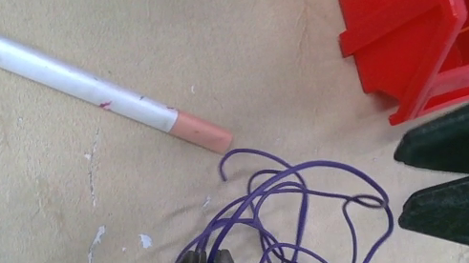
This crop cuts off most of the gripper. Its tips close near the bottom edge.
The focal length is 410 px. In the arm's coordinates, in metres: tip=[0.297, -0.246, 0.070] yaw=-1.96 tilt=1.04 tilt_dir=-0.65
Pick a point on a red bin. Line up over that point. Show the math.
Red bin: at (435, 62)
Where the gripper would land: (167, 258)
Error right in the picture ≈ 0.119 m
Error up in the picture ≈ 0.098 m
Picture right, in the arm's axes = (cos(yaw), sin(yaw)) = (cos(-1.96), sin(-1.96)) = (-0.379, -0.925)
Picture up, in the arm's axes = (-sin(yaw), cos(yaw)) = (0.925, -0.379)
Move = error right · picture right + error up · picture up = 0.119 · (-0.379, -0.925) + 0.098 · (0.925, -0.379) = (0.046, -0.147) m
Target = tip + move = (0.297, -0.246) + (0.046, -0.147) = (0.343, -0.393) m
Length of the move = √(0.046² + (-0.147)²) = 0.154 m
Already lined up (within 0.02 m)? 0.154 ≥ 0.02, so no
